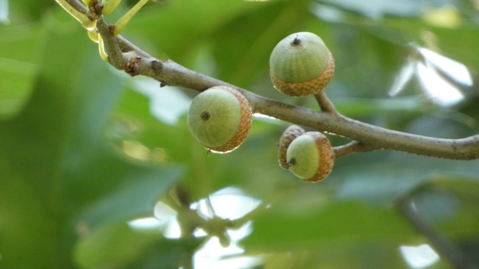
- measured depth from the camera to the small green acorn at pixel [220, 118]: 7.1 inches.
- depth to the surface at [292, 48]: 7.3 inches.
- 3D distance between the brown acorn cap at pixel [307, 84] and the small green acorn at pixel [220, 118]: 0.8 inches.
